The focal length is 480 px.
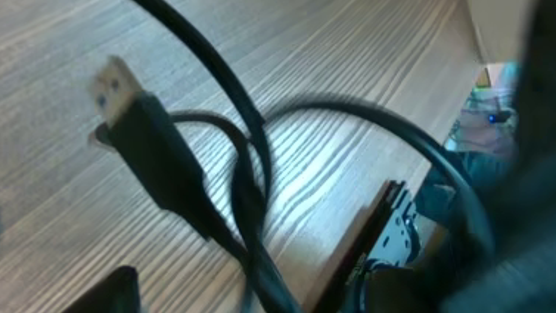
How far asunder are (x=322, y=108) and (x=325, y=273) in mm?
172

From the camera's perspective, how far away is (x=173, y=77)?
0.359 meters

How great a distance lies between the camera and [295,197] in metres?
0.471

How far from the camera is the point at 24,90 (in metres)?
0.279

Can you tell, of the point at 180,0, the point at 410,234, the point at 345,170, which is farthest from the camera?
the point at 410,234

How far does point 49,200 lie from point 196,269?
0.133m

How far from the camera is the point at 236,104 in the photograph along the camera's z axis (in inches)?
15.67

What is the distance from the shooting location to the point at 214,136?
39.1 centimetres

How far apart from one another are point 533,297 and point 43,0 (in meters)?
0.299

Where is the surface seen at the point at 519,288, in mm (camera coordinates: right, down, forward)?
(45, 25, 93)

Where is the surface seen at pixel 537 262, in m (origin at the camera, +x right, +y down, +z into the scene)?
(0.047, 0.019, 0.090)

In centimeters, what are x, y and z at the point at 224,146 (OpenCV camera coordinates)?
(-4.5, -0.8, 40.0)

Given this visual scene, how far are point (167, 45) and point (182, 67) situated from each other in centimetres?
2.1

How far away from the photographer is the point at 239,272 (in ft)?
1.370

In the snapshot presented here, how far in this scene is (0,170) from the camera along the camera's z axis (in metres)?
0.272

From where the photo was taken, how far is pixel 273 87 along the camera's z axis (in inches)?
17.45

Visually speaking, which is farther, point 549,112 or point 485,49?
point 485,49

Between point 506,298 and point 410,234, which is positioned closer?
point 506,298

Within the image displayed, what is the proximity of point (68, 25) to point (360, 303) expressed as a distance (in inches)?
15.03

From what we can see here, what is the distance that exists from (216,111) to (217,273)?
133 mm

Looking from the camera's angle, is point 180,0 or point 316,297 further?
point 316,297

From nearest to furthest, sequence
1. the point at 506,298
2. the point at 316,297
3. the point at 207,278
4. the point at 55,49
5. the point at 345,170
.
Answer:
the point at 506,298 < the point at 55,49 < the point at 207,278 < the point at 316,297 < the point at 345,170

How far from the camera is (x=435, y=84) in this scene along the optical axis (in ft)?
2.306
